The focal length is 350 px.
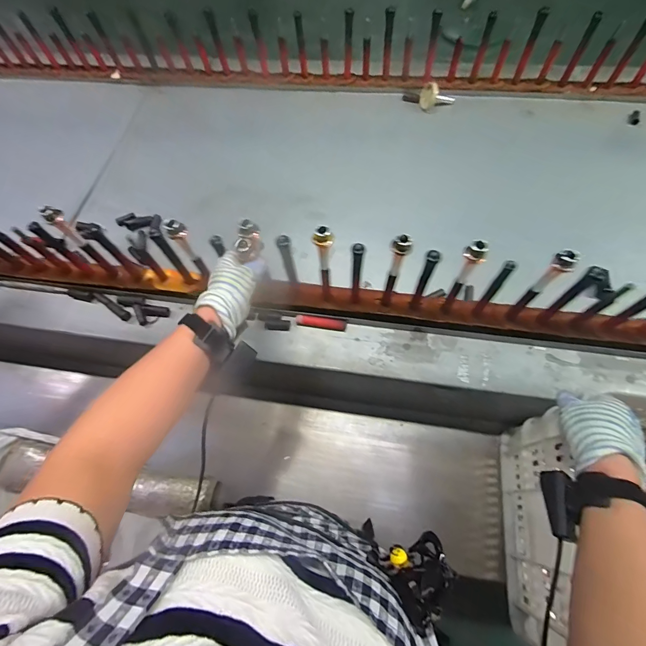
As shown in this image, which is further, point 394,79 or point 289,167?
point 394,79

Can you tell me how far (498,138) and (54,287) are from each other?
1.03 metres

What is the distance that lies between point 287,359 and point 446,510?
0.43m

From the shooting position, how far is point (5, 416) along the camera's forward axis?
32.26 inches

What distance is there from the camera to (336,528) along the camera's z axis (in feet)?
1.33

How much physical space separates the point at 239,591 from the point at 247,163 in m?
0.77

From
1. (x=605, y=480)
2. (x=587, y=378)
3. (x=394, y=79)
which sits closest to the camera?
(x=605, y=480)

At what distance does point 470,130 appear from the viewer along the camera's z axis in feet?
2.78

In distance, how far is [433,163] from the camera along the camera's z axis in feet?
2.65

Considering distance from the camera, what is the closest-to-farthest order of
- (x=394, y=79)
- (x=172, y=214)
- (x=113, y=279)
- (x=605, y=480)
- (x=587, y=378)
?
(x=605, y=480), (x=587, y=378), (x=113, y=279), (x=172, y=214), (x=394, y=79)

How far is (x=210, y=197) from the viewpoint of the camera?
771 mm

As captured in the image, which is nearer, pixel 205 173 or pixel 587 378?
pixel 587 378

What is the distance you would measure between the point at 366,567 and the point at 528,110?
41.43 inches

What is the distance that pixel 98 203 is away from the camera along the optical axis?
81.1 cm

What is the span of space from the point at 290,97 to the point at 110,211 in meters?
0.48

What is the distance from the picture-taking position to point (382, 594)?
26.2 centimetres

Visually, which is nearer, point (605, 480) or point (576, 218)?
point (605, 480)

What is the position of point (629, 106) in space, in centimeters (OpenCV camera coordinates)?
(77.3, -54.5, 88.3)

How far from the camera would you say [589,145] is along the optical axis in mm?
805

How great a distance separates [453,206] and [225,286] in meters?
0.56

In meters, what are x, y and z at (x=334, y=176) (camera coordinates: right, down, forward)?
(0.026, -0.332, 0.794)

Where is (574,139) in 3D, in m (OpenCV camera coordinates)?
(0.586, -0.426, 0.813)

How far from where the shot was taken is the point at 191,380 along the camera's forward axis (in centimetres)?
42.5
